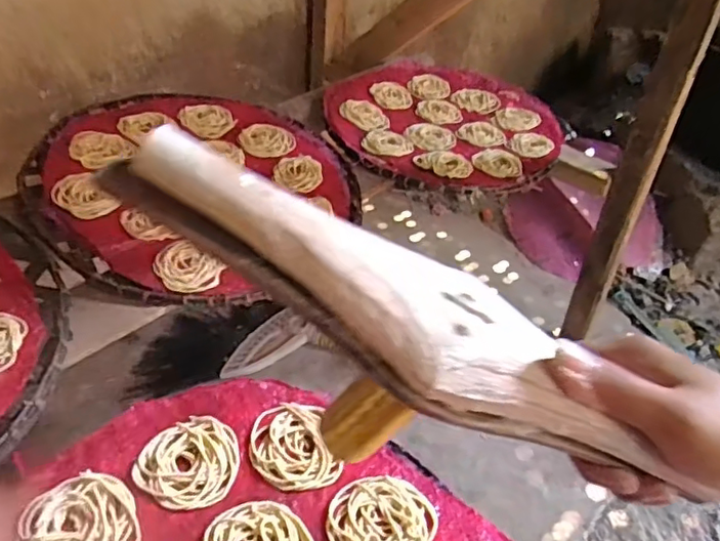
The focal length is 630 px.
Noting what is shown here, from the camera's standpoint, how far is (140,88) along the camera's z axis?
3.284 ft

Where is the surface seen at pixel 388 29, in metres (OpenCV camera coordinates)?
(0.048, -0.400, 1.052)

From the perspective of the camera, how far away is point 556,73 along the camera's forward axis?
6.889 feet

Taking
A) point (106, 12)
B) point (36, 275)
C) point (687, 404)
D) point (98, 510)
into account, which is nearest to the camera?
point (687, 404)

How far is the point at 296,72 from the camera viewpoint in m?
1.201

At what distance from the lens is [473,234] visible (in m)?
1.378

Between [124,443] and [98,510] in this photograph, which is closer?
[98,510]

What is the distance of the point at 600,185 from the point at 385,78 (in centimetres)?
39.5

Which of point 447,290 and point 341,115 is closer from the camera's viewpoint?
point 447,290

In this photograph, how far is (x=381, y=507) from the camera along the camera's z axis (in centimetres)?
41.4

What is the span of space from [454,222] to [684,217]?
468 mm

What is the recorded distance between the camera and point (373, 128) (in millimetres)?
917

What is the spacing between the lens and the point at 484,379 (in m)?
0.258

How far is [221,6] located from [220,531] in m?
0.872

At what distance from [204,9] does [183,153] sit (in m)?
0.863

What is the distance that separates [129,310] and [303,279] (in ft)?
1.370

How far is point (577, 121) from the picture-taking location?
63.78 inches

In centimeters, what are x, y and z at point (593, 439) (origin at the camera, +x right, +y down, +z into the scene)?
(10.2, 7.4, 27.5)

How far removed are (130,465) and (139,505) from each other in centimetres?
3.1

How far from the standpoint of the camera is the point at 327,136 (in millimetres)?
890

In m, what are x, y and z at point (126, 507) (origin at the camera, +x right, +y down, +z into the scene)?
(-0.151, 0.153, 0.410)

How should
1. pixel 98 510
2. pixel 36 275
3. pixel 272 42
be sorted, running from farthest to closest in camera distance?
1. pixel 272 42
2. pixel 36 275
3. pixel 98 510

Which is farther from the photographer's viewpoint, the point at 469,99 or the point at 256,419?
the point at 469,99
